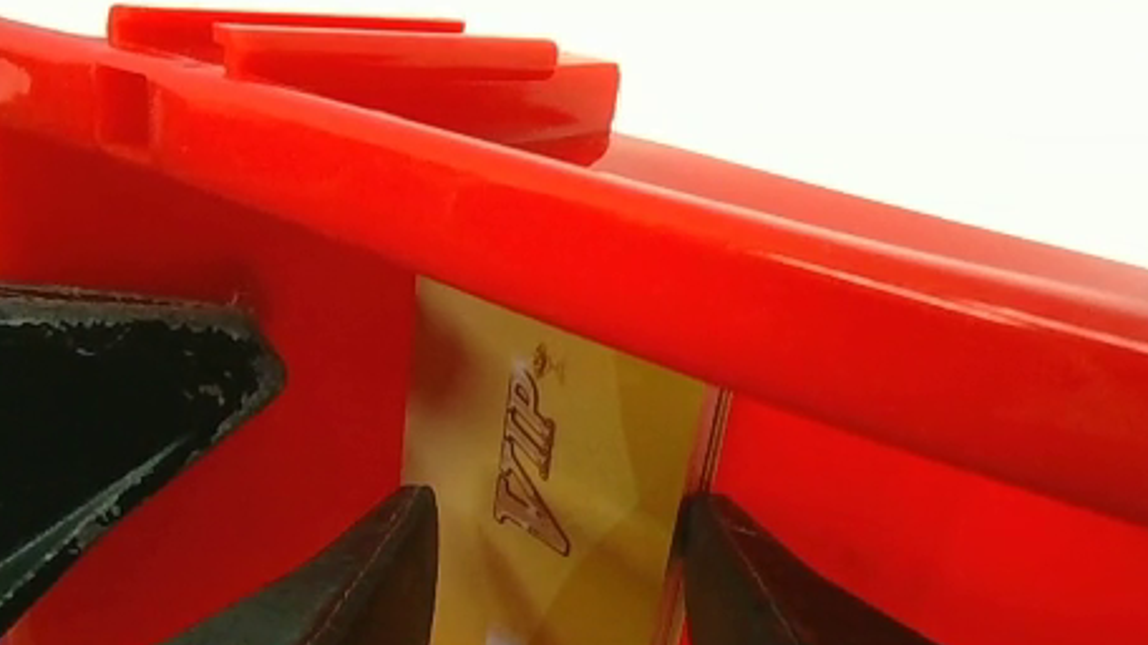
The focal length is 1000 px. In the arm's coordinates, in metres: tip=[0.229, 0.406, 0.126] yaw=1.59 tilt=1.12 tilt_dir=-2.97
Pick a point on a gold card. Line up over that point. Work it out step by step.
Gold card: at (557, 444)
Where the gripper would land: (566, 520)
Gap right in the image: about 0.000 m
Gap up in the image: about 0.011 m
Image right, in the arm's axes = (cos(yaw), sin(yaw)) = (cos(1.59), sin(1.59)) = (-0.019, 1.000)
Image up, in the arm's axes = (-sin(yaw), cos(yaw)) = (-1.000, -0.019)
Move = gap right * image right + gap up * image up = 0.000 * (-0.019, 1.000) + 0.011 * (-1.000, -0.019) = (-0.011, 0.000) m
Target = tip + move = (0.229, 0.406) + (-0.011, 0.000) = (0.218, 0.406) m
Distance to move = sqrt((-0.011)^2 + 0.000^2) = 0.011 m
Lined up already (within 0.02 m)? 0.011 < 0.02, so yes
